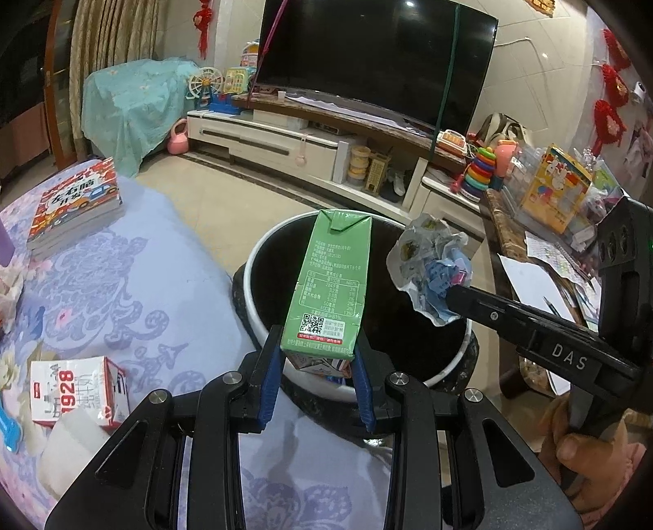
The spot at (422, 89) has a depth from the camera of 83cm.
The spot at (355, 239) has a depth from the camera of 13cm.
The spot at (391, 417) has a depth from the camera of 6cm.
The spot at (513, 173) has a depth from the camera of 54cm.
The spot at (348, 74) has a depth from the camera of 94cm.
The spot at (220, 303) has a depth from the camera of 18cm.
